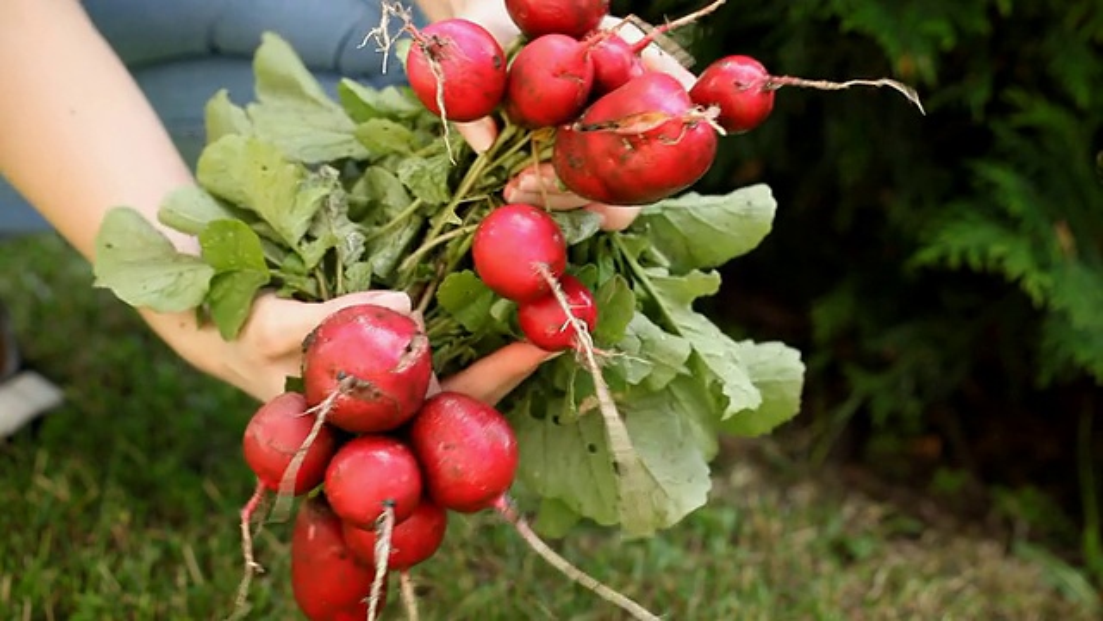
Does the red radish with green top at 636,144 surpass 100 mm in width?
Options: Yes | No
No
The radish root at 612,418 width (mm)?
6 mm.
Depth of the radish root at 612,418 from the viewer?
Options: 1096 mm | 607 mm
607 mm
Say which is more distant from the camera: the red radish with green top at 636,144 or the green leaf at 590,459.
Options: the green leaf | the red radish with green top
the green leaf
The red radish at 759,90 or the red radish with green top at 636,144 bigger?
Options: the red radish | the red radish with green top
the red radish
How much length does the radish root at 612,418 have?
Options: 99 mm | 187 mm
99 mm
